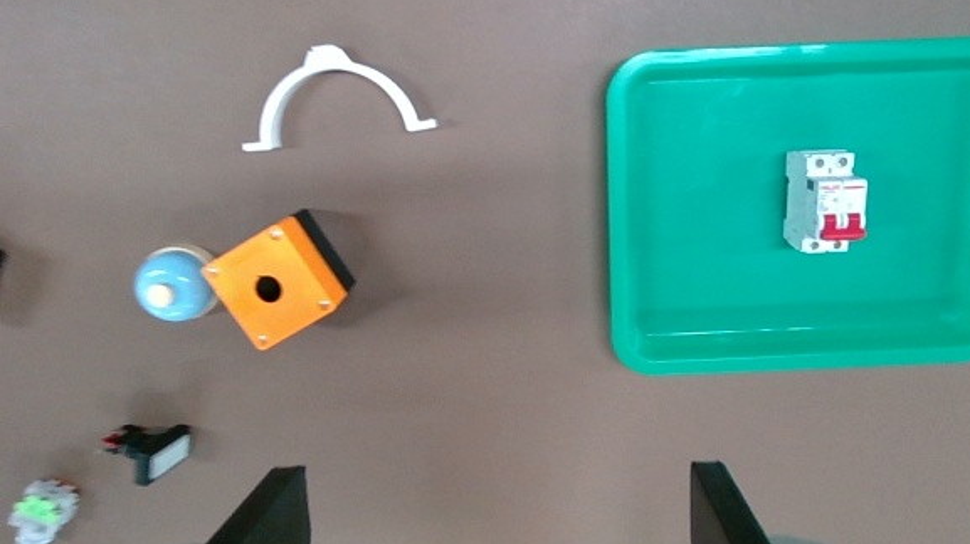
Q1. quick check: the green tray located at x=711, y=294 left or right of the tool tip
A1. right

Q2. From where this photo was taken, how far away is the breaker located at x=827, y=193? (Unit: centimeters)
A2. 46.6

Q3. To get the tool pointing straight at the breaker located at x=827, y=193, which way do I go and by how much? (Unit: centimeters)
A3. 21.9 to the right and 5.7 up

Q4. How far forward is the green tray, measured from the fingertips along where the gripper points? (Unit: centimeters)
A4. 38.7

